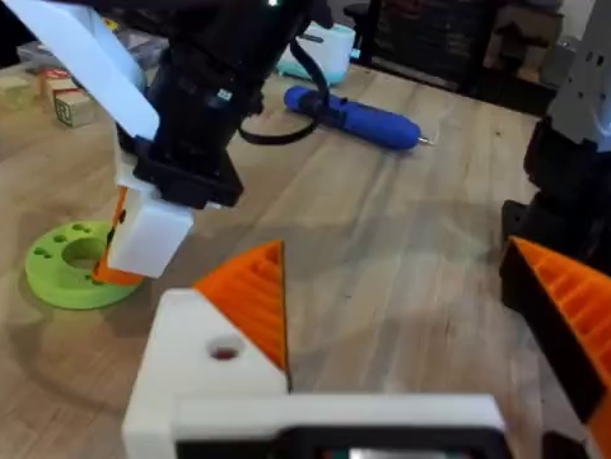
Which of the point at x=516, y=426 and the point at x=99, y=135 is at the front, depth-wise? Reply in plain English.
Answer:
Of the point at x=516, y=426 and the point at x=99, y=135, nearest the camera position is the point at x=516, y=426.
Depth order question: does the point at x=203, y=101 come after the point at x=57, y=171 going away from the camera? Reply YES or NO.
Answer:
NO
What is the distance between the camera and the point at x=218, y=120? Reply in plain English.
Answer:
Seen from the camera, the point at x=218, y=120 lies at a depth of 26.6 centimetres.
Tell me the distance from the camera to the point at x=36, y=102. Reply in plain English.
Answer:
The distance from the camera to the point at x=36, y=102 is 57.6 centimetres.
